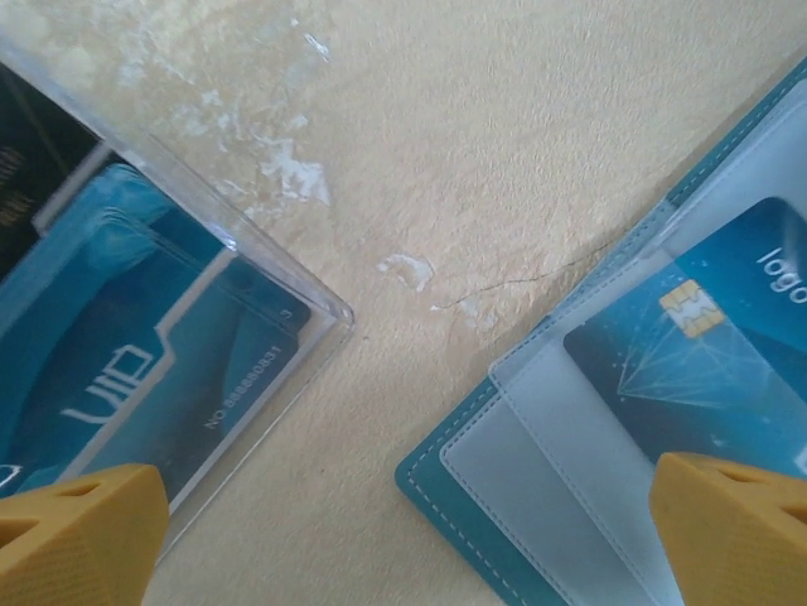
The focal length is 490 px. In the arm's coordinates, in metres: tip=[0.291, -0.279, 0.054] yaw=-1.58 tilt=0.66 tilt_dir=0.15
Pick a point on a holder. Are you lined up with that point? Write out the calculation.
Holder: pixel (503, 504)
Going straight down, the gripper lands at: (419, 458)
Error right in the picture ≈ 0.020 m
Error up in the picture ≈ -0.011 m
Picture right, in the arm's axes = (cos(yaw), sin(yaw)) = (cos(-1.58), sin(-1.58)) = (-0.009, -1.000)
Picture up, in the arm's axes = (-sin(yaw), cos(yaw)) = (1.000, -0.009)
Move = error right × picture right + error up × picture up = 0.020 × (-0.009, -1.000) + (-0.011) × (1.000, -0.009) = (-0.011, -0.020) m
Target = tip + move = (0.291, -0.279) + (-0.011, -0.020) = (0.280, -0.299) m
Length of the move = √((-0.011)² + (-0.020)²) = 0.023 m
Lined up (within 0.02 m)? 0.023 ≥ 0.02, so no
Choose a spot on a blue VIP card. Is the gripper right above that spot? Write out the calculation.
Blue VIP card: pixel (138, 366)
Going straight down, the gripper lands at: (419, 458)
Error right in the picture ≈ -0.060 m
Error up in the picture ≈ 0.021 m
Picture right, in the arm's axes = (cos(yaw), sin(yaw)) = (cos(-1.58), sin(-1.58)) = (-0.009, -1.000)
Picture up, in the arm's axes = (-sin(yaw), cos(yaw)) = (1.000, -0.009)
Move = error right × picture right + error up × picture up = -0.060 × (-0.009, -1.000) + 0.021 × (1.000, -0.009) = (0.022, 0.060) m
Target = tip + move = (0.291, -0.279) + (0.022, 0.060) = (0.313, -0.219) m
Length of the move = √(0.022² + 0.060²) = 0.064 m
Lined up (within 0.02 m)? 0.064 ≥ 0.02, so no
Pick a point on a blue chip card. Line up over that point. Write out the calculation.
Blue chip card: pixel (705, 366)
Going straight down, the gripper lands at: (419, 458)
Error right in the picture ≈ 0.069 m
Error up in the picture ≈ 0.023 m
Picture right, in the arm's axes = (cos(yaw), sin(yaw)) = (cos(-1.58), sin(-1.58)) = (-0.009, -1.000)
Picture up, in the arm's axes = (-sin(yaw), cos(yaw)) = (1.000, -0.009)
Move = error right × picture right + error up × picture up = 0.069 × (-0.009, -1.000) + 0.023 × (1.000, -0.009) = (0.022, -0.069) m
Target = tip + move = (0.291, -0.279) + (0.022, -0.069) = (0.313, -0.348) m
Length of the move = √(0.022² + (-0.069)²) = 0.072 m
Lined up before the move (within 0.02 m)? 0.072 ≥ 0.02, so no
